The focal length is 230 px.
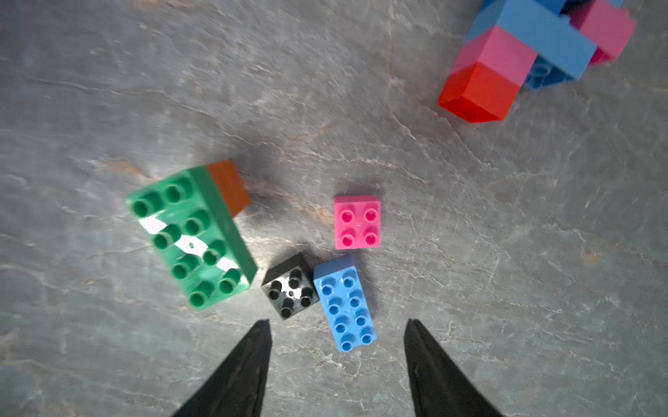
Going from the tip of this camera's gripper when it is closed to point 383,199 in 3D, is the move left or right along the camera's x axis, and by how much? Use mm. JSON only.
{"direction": "right", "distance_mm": 36}

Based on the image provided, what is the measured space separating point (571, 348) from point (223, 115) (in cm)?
36.8

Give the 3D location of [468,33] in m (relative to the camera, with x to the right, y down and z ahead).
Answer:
(0.088, -0.105, 0.156)

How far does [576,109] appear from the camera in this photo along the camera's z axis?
176 mm

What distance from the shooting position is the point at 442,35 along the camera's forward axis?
15.6cm

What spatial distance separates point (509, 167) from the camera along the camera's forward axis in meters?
0.18

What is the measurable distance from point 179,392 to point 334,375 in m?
0.13

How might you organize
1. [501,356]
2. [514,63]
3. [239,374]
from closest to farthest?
[239,374] → [514,63] → [501,356]

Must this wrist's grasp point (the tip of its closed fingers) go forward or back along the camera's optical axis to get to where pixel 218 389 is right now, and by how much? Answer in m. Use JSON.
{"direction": "back", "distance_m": 0.032}

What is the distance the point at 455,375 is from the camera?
6.8 cm

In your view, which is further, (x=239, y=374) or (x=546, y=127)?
(x=546, y=127)

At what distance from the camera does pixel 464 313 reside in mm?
209

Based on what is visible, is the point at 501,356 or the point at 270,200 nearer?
the point at 270,200

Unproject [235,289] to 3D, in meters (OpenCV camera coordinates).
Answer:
(-0.050, 0.040, 0.117)

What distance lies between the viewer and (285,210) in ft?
0.57

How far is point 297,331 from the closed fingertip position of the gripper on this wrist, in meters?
0.12

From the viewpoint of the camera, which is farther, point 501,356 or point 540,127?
point 501,356

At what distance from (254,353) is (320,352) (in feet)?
0.48

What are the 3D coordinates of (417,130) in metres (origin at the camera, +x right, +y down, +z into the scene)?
(0.059, -0.049, 0.169)

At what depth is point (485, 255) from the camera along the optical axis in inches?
7.79

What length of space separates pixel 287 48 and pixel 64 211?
18.3 centimetres

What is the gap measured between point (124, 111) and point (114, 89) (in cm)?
1.3

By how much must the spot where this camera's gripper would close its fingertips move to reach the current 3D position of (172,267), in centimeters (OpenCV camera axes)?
(-7.9, -2.2, 1.6)

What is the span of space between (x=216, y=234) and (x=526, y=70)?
7.52 inches

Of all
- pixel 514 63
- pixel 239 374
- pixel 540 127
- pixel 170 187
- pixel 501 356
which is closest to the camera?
pixel 239 374

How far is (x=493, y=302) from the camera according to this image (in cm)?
21.0

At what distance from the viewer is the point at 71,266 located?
6.62 inches
